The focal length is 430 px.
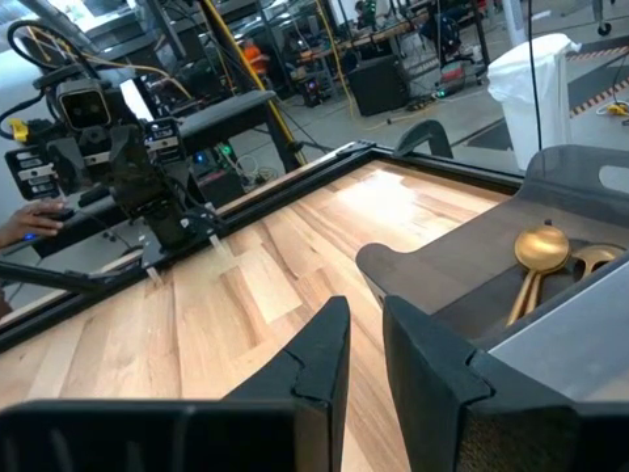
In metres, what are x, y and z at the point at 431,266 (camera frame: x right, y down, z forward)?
(0.089, 0.023, 0.320)

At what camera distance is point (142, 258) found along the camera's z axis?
68.6 cm

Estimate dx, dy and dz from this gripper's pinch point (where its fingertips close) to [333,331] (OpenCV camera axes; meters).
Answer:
(-0.011, -0.001, -0.026)

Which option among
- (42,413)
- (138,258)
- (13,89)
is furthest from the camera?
(13,89)

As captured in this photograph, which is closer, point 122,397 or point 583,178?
point 583,178

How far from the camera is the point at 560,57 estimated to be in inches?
76.79

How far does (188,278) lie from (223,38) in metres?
0.93

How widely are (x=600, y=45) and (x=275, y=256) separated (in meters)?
4.43

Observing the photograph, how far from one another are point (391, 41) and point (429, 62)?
0.50 m

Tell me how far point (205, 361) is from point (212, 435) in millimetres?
401

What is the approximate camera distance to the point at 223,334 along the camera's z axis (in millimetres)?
438

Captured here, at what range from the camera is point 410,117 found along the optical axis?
13.690 ft

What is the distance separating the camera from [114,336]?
1.769ft

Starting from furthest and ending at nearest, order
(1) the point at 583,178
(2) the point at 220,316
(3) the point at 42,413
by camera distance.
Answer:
(2) the point at 220,316 > (1) the point at 583,178 > (3) the point at 42,413

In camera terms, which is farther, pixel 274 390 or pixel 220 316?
pixel 220 316

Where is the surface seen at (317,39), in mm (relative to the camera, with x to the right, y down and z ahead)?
(43, -2292, 4974)

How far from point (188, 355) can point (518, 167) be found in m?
2.39

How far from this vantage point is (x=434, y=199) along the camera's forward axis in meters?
0.52

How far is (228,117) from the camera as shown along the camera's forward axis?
1064 millimetres

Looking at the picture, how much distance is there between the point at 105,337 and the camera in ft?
1.79

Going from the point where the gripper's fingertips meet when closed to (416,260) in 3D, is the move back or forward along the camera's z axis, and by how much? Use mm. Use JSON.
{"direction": "forward", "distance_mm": 203}

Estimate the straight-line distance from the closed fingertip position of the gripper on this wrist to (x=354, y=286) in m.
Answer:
0.31

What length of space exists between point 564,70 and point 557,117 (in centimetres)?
22.5

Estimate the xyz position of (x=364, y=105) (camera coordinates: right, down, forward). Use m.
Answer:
(0.574, -1.472, 4.789)

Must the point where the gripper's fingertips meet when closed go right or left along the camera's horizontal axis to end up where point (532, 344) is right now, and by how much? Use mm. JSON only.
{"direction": "right", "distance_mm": 86}

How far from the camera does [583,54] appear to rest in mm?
3696

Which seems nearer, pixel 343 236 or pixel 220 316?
pixel 220 316
